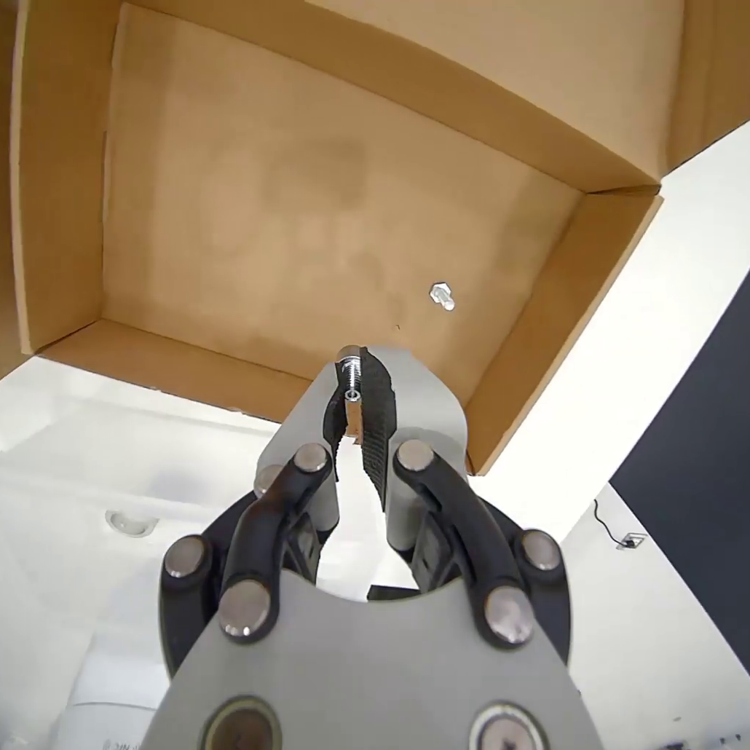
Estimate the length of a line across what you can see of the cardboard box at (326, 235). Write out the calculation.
True size ≈ 33.5 cm
Opposite edges: (14, 235), (640, 235)
Apparent size = 640 - 14 = 626 px
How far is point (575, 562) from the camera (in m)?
1.630
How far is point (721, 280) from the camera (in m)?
0.258
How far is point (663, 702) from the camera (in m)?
2.612
